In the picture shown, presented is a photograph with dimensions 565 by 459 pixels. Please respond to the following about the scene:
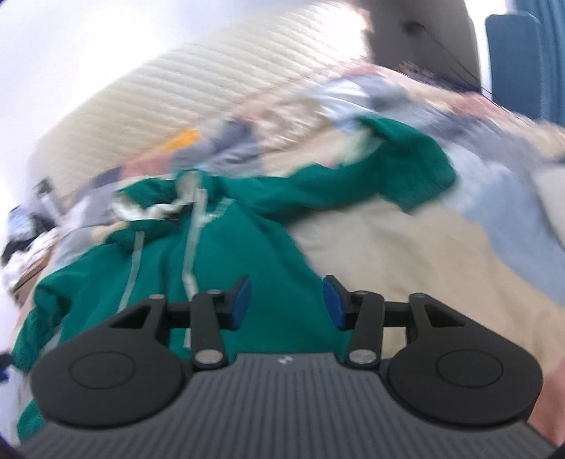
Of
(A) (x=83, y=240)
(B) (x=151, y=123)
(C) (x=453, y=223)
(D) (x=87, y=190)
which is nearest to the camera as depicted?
(C) (x=453, y=223)

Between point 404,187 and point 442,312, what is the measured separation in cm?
33.7

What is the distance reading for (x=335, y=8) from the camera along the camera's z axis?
3.284 ft

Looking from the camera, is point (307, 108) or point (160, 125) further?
point (160, 125)

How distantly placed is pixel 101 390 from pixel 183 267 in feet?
1.19

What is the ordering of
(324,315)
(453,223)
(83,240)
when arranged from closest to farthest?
(324,315), (453,223), (83,240)

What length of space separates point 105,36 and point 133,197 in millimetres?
968

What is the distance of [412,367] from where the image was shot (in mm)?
49

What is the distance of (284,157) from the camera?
69.6cm

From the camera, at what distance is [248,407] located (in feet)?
0.13

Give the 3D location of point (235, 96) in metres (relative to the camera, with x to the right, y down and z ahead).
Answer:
(-0.228, -0.548, 1.057)

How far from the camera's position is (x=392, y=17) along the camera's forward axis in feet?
3.66

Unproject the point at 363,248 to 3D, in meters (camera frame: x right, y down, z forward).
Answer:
(0.103, 0.038, 0.341)

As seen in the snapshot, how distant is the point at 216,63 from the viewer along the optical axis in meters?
0.97

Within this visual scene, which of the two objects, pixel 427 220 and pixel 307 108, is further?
pixel 307 108

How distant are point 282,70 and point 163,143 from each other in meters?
0.63

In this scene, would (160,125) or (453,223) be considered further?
(160,125)

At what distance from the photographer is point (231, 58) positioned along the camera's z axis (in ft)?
3.21

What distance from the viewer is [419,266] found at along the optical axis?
26.7cm

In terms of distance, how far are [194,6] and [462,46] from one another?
55.34 inches

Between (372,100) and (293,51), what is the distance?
548 mm

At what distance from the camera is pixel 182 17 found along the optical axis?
0.88m

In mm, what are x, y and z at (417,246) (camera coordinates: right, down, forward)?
(157, 31, 288)
